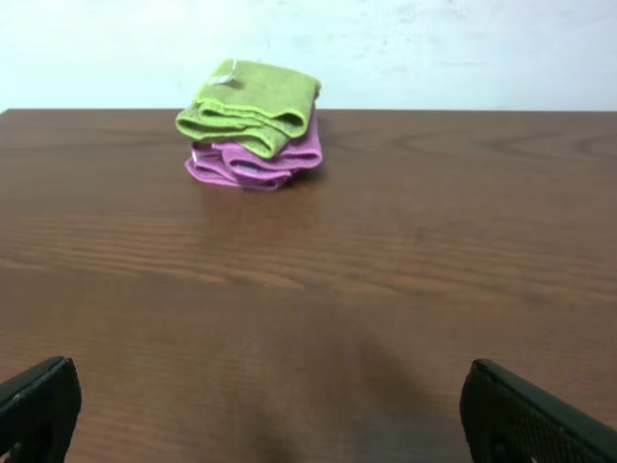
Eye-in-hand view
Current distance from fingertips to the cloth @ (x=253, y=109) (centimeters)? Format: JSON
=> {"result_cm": 34}
